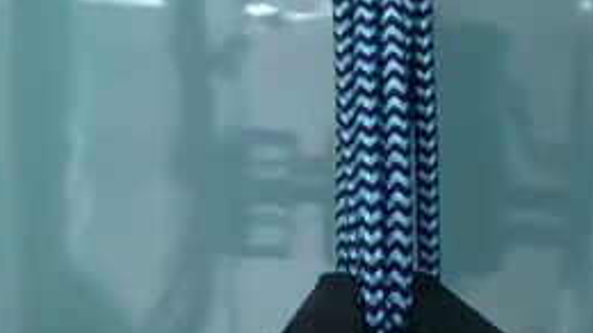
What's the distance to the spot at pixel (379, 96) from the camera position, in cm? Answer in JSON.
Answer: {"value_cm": 9.5}
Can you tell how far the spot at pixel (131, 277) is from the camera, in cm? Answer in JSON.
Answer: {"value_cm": 17.4}
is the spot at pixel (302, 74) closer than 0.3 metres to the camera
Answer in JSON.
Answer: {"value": true}
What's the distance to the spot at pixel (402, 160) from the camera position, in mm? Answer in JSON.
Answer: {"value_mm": 95}
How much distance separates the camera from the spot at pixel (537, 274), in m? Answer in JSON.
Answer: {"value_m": 0.159}
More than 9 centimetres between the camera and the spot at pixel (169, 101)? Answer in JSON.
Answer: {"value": true}
